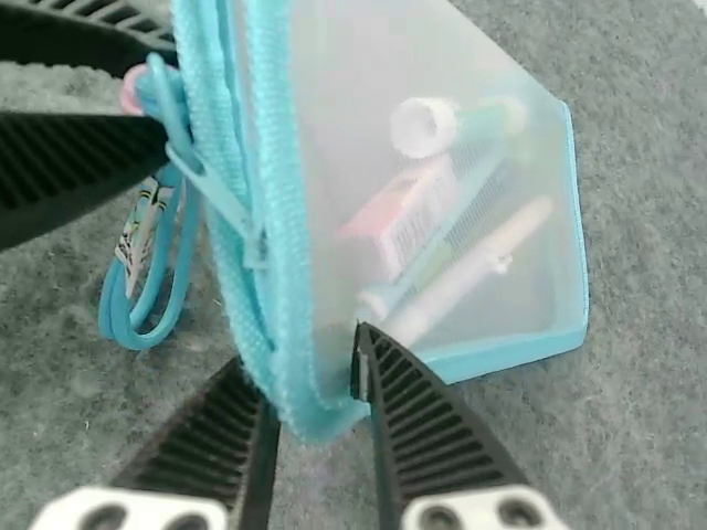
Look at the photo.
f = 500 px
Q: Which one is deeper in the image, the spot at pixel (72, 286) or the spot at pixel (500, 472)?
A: The spot at pixel (72, 286)
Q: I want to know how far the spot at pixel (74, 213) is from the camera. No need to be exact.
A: Roughly 10 cm
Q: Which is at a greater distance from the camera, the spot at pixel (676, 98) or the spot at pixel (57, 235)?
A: The spot at pixel (676, 98)
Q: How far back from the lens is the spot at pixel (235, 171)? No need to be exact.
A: Roughly 10 cm
